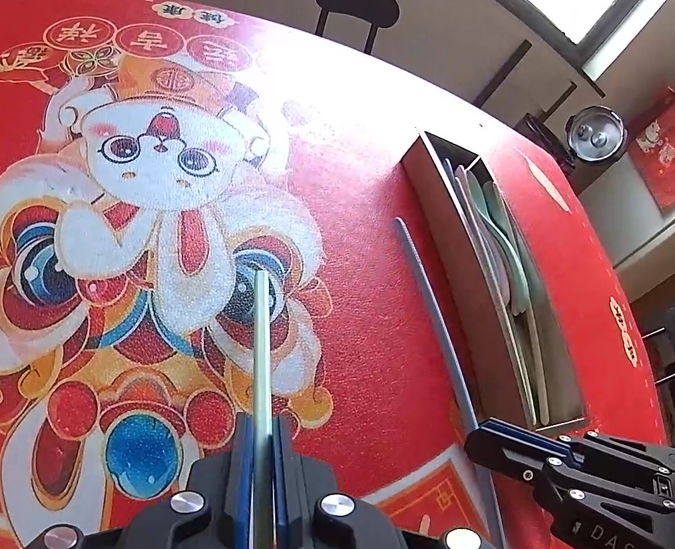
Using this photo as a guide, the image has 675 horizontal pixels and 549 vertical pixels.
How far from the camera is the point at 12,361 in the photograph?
14.0 cm

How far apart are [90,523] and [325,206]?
0.813 ft

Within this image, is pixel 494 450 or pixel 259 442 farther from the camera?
pixel 494 450

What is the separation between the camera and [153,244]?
0.212m

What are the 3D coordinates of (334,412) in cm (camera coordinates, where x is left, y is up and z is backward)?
(0.0, -7.3, -21.2)

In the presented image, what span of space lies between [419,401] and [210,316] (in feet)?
0.451

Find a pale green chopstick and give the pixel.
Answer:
(261, 342)

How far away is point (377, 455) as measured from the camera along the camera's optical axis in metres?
0.211

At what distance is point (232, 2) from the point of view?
98.7 cm

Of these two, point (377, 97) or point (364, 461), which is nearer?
point (364, 461)

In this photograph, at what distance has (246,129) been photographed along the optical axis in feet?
1.005

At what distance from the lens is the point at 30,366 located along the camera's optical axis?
144mm

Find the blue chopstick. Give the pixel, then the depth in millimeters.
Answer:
(437, 316), 290 millimeters

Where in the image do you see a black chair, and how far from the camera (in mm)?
[356,6], 860 mm

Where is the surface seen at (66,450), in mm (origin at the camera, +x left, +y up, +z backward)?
(113, -74, -135)

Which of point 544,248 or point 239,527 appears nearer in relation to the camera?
point 239,527

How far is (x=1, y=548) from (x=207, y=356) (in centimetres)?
13.8

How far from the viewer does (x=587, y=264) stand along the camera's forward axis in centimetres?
54.4

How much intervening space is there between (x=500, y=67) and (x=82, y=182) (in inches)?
61.69

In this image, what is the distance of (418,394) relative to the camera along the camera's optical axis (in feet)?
0.811
